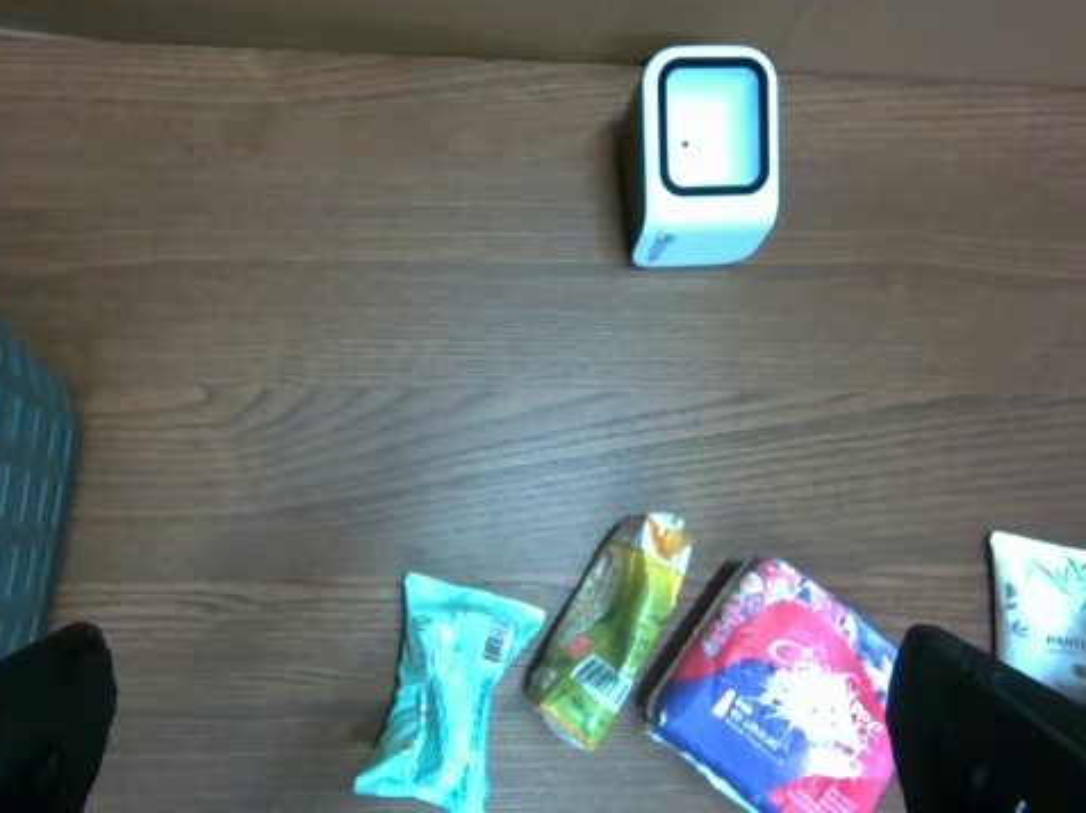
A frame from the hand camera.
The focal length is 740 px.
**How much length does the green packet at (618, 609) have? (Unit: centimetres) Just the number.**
13.6

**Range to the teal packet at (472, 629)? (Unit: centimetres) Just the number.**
43.1

